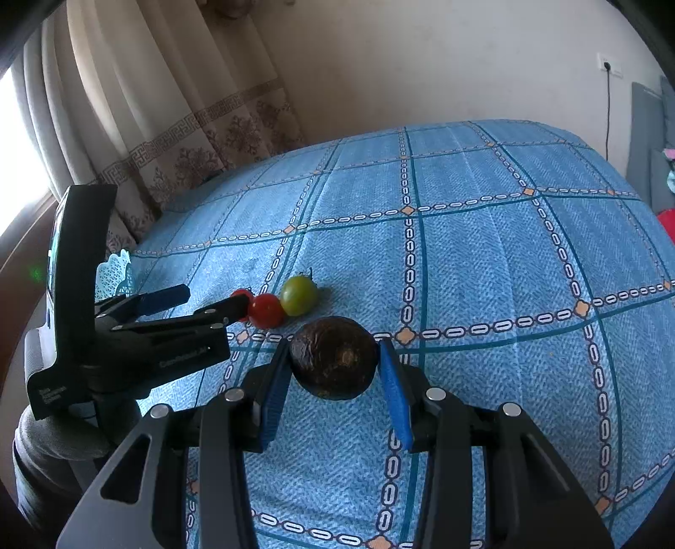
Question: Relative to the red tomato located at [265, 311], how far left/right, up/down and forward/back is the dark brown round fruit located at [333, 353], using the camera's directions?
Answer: right 4.9 cm / down 0.7 cm / back 7.6 cm

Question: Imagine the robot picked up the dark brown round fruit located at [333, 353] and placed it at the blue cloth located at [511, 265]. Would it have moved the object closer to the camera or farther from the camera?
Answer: farther

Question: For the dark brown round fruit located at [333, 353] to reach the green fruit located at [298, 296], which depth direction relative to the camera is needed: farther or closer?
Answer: farther

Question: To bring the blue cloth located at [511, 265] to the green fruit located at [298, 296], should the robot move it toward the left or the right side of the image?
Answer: left

